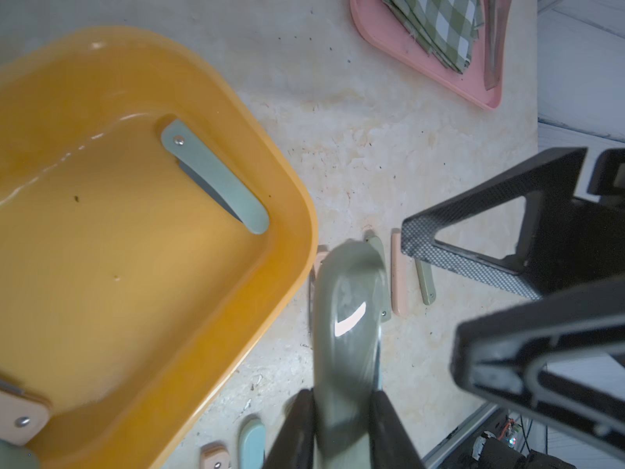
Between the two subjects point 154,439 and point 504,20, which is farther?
point 504,20

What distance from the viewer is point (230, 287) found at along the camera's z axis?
0.227 m

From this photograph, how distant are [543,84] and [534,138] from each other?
5.04 inches

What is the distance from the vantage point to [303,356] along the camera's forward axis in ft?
0.867

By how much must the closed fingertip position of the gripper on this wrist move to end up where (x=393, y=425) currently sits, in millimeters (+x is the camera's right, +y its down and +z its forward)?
(16, -4, -23)

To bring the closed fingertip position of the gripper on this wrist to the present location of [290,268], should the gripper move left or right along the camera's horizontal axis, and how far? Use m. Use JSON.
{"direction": "left", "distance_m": 0.024}

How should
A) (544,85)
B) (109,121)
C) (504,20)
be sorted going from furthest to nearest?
(544,85) → (504,20) → (109,121)

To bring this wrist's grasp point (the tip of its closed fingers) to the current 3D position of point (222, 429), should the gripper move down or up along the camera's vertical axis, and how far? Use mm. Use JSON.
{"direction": "down", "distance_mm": 102}

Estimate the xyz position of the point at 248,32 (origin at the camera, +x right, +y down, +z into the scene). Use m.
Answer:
(-0.054, -0.162, 0.235)

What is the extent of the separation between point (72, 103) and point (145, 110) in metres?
0.048

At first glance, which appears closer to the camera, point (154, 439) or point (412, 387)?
point (154, 439)

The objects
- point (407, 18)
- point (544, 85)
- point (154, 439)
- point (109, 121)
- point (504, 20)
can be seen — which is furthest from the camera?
point (544, 85)

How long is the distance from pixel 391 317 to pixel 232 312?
0.653 ft

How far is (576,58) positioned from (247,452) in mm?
887

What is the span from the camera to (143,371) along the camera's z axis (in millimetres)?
196

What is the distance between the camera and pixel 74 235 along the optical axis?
0.178m

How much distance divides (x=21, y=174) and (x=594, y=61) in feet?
2.987

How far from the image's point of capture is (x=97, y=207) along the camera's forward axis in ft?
0.604

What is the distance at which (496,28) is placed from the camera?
410 millimetres

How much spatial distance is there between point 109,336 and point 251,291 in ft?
0.314

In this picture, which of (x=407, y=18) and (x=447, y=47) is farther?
(x=447, y=47)

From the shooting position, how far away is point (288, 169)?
0.182 metres

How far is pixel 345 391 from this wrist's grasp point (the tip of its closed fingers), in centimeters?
1.7

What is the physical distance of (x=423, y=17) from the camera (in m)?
0.323

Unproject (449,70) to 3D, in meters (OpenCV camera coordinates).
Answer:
(0.200, -0.222, 0.373)

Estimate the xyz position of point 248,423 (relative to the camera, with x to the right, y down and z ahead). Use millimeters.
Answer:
(-57, 159, 235)

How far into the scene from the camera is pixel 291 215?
211mm
